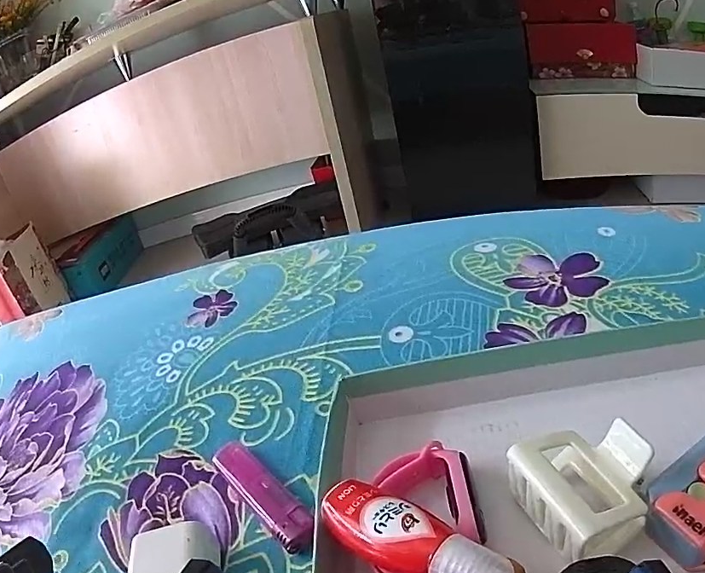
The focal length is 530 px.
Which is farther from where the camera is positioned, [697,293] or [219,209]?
[219,209]

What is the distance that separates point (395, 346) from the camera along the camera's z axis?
12.06 inches

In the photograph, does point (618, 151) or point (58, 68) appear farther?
point (618, 151)

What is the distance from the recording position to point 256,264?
1.417 ft

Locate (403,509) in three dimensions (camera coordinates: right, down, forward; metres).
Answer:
(0.017, 0.077, 0.169)

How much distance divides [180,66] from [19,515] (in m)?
1.34

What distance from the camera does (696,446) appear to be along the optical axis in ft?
0.57

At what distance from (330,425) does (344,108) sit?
0.94 m

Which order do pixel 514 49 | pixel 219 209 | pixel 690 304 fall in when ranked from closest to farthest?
pixel 690 304, pixel 514 49, pixel 219 209

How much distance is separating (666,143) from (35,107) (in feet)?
6.56

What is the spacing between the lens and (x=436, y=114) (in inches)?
47.05

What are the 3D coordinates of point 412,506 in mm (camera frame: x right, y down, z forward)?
(20, 77, 171)

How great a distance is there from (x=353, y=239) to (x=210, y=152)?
1179 millimetres

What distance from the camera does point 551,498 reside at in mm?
161

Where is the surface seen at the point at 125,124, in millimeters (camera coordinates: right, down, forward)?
(-678, -520, 1426)

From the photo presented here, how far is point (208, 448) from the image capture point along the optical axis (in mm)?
280

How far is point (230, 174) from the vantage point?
1.51 meters

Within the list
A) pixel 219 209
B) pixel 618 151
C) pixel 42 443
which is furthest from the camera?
pixel 219 209

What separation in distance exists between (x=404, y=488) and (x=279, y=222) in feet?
3.26

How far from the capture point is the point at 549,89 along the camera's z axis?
3.897 feet

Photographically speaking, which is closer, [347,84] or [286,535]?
[286,535]

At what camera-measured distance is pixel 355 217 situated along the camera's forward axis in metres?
1.06

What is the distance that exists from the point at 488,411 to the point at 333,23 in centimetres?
105.0
